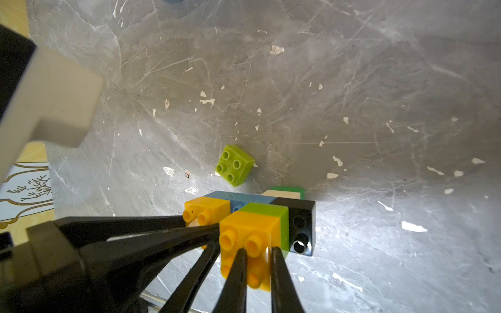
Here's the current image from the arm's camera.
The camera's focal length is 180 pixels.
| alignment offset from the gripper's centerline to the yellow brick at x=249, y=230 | left by 0.4 cm, up by 2.0 cm |
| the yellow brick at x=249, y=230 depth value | 8.5 cm |
